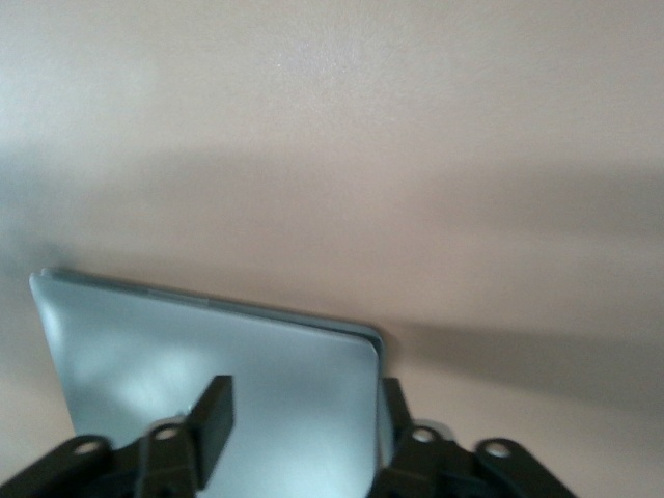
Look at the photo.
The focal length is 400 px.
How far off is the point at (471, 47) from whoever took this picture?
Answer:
approx. 189 millimeters
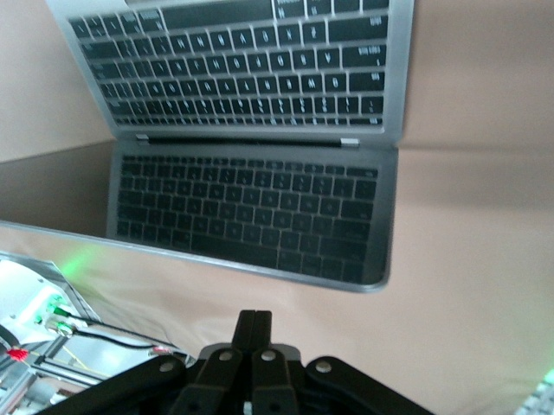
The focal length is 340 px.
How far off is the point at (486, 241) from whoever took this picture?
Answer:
approx. 322 millimeters
